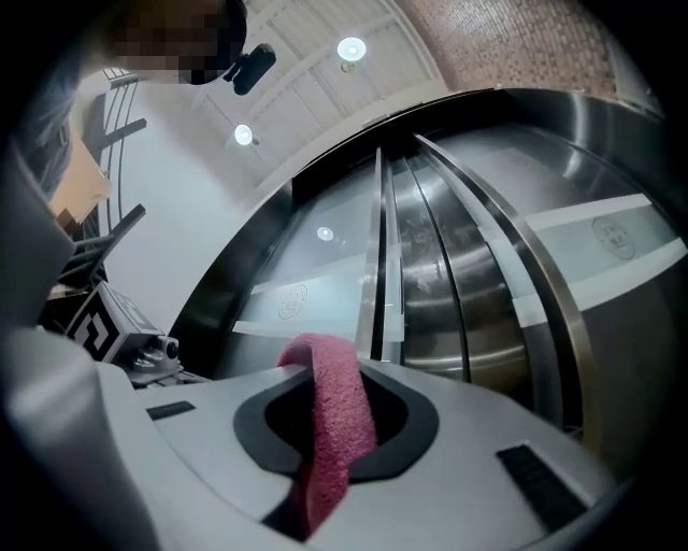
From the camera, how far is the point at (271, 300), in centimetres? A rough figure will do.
57 centimetres.
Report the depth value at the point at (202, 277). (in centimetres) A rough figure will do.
61 centimetres.
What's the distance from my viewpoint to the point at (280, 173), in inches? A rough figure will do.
142 inches.
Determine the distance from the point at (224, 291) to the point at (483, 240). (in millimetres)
973 millimetres.
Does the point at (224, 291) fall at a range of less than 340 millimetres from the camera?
No.
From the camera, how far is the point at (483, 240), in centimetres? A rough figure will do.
26 centimetres.
